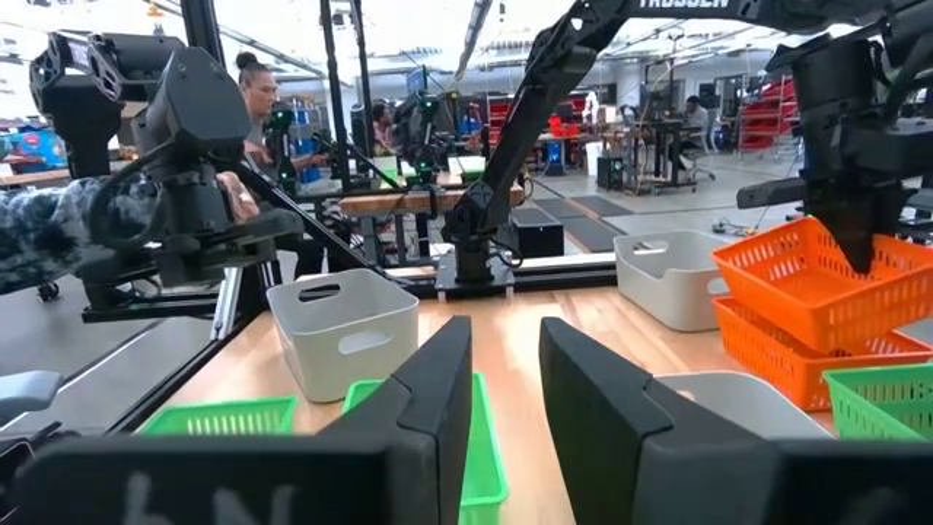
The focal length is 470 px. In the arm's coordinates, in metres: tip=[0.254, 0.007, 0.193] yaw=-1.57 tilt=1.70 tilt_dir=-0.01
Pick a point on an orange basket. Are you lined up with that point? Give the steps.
Orange basket: at (834, 306)
Going straight down, the gripper lands: below the image
Error right in the image ≈ 0.274 m
Error up in the image ≈ 0.254 m
Image right, in the arm's axes = (cos(yaw), sin(yaw)) = (cos(-1.57), sin(-1.57)) = (0.001, -1.000)
Image up, in the arm's axes = (-sin(yaw), cos(yaw)) = (1.000, 0.001)
Move = error right * image right + error up * image up = 0.274 * (0.001, -1.000) + 0.254 * (1.000, 0.001) = (0.254, -0.274) m
New position = tip + move = (0.254, 0.007) + (0.254, -0.274) = (0.508, -0.267) m
Distance to move = sqrt(0.254^2 + (-0.274)^2) = 0.374 m
Lined up (within 0.02 m)? 0.374 >= 0.02, so no
